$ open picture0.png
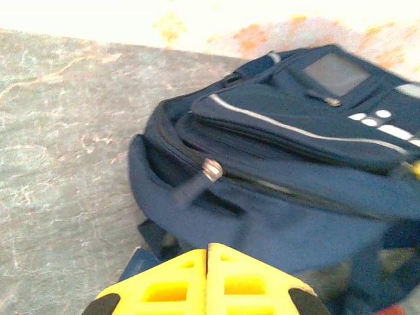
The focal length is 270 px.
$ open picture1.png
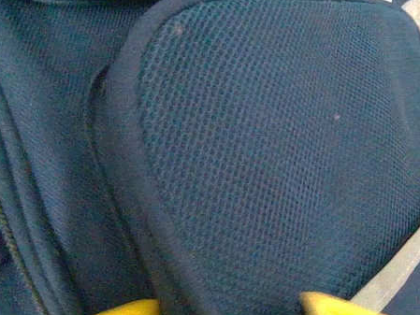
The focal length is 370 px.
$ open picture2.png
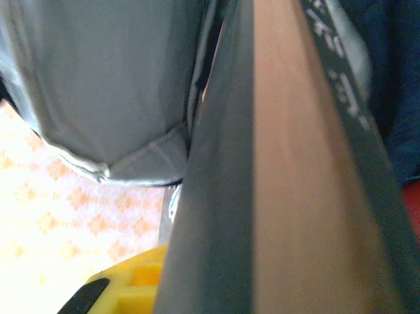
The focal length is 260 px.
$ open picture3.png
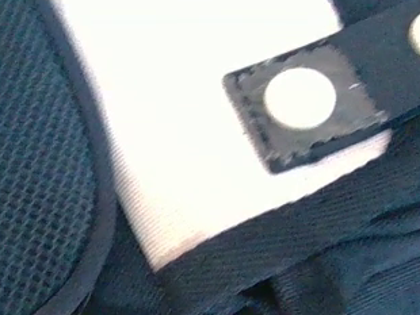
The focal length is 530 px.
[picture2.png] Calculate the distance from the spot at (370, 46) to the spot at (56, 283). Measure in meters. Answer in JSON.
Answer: {"answer_m": 0.818}
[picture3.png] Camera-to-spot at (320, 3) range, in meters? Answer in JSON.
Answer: {"answer_m": 0.129}
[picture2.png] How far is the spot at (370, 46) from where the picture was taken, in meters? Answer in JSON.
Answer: {"answer_m": 0.199}
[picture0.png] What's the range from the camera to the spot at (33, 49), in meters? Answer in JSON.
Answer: {"answer_m": 0.420}
